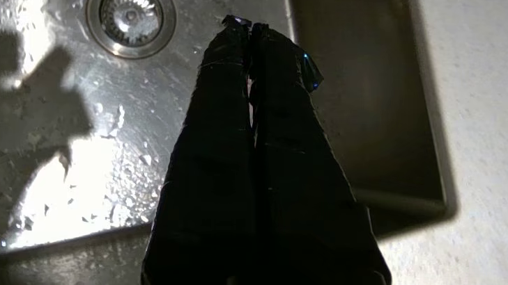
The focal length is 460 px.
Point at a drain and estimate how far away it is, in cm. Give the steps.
Position in the image: (132, 13)
Edge pixels: (86, 14), (175, 14)
Size in the image = 175 - 86 = 89 px
Real size: about 11.4 cm
Depth = focal length * real size / size in the image = 460 * 11.4 / 89 = 58.9 cm
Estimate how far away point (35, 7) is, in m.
0.536
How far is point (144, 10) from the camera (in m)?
0.589
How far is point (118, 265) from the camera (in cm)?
51.0
